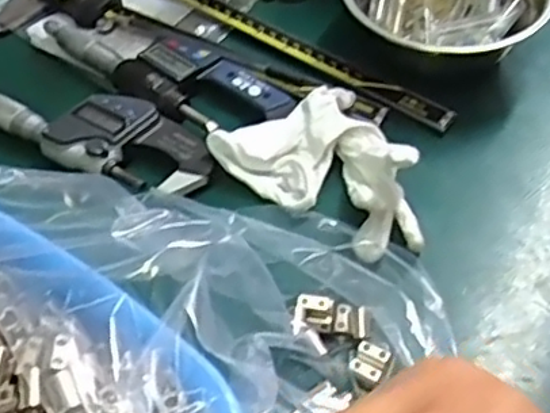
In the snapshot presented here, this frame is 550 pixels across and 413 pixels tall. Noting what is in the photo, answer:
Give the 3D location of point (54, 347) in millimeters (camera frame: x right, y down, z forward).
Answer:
(-78, 50, 273)

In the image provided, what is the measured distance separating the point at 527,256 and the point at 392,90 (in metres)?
0.139

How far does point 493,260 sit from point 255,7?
267mm

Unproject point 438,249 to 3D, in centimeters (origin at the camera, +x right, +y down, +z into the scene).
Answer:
(8.2, 2.2, 37.8)

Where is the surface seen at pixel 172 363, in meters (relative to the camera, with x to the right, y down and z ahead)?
(-0.036, 0.056, 0.271)

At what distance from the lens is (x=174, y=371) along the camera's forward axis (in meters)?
0.270

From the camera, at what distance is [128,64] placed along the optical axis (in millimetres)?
468

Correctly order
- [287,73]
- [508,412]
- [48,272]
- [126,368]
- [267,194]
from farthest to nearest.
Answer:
[287,73], [267,194], [48,272], [126,368], [508,412]

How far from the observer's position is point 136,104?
1.438ft

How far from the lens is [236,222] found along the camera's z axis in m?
0.345

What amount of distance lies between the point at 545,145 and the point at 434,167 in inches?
2.71

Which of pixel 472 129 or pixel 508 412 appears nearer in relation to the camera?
pixel 508 412

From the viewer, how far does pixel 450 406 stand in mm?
162

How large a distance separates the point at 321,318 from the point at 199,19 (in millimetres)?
257

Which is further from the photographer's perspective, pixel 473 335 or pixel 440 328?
pixel 473 335

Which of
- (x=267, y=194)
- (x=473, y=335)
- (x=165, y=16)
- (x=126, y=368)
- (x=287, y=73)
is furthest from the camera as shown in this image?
(x=165, y=16)

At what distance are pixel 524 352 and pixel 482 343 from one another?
0.063 feet

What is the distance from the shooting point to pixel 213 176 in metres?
0.420

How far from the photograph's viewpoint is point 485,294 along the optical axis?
366mm

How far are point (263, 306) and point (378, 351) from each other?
5.8cm

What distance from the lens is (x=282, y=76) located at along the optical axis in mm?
467

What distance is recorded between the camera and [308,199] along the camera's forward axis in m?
0.399

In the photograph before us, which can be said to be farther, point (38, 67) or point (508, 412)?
point (38, 67)
